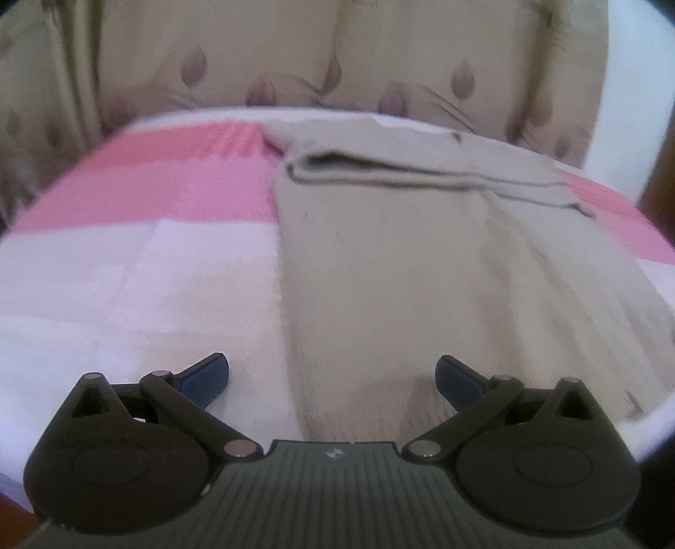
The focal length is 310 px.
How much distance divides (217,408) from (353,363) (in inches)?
2.78

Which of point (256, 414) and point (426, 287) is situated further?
point (426, 287)

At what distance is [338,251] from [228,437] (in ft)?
0.531

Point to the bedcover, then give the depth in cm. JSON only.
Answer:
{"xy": [139, 262], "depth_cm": 19.8}

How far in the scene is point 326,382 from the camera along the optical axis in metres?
0.147

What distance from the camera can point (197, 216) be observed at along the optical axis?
9.57 inches

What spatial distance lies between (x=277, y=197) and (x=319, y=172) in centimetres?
5.3

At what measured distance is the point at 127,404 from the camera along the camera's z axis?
0.078 m

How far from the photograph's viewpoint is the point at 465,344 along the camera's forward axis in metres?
0.167

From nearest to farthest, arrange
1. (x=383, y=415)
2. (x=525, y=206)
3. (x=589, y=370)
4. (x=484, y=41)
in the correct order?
(x=383, y=415) → (x=589, y=370) → (x=525, y=206) → (x=484, y=41)

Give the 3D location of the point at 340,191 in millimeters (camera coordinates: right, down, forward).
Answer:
(4, -82, 273)

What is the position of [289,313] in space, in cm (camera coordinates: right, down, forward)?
(-2.7, 1.7, 18.0)

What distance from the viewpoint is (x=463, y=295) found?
19.4 centimetres

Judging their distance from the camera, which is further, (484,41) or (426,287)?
(484,41)

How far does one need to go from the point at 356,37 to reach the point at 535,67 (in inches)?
14.50

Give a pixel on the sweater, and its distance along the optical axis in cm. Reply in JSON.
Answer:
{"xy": [379, 270], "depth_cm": 20.5}

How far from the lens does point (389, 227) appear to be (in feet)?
0.787

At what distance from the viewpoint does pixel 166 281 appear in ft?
0.620

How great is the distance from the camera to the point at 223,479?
1.94 inches
